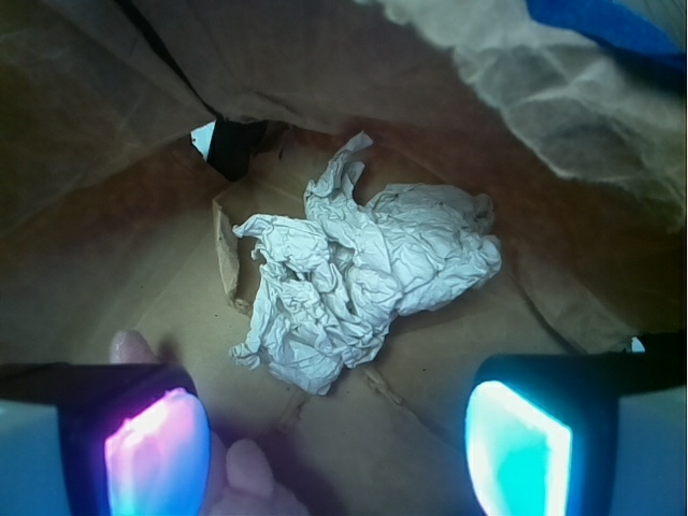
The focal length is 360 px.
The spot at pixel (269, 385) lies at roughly 12.0 cm from the camera.
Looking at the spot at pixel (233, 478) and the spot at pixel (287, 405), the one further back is the spot at pixel (287, 405).
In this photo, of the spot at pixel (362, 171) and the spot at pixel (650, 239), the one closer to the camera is the spot at pixel (650, 239).
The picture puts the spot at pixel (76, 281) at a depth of 12.4 cm.
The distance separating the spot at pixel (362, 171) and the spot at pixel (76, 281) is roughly 11.0 cm.
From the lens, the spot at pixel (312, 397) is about 11.9 cm away.
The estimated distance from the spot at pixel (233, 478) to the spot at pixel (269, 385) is 3.4 cm.
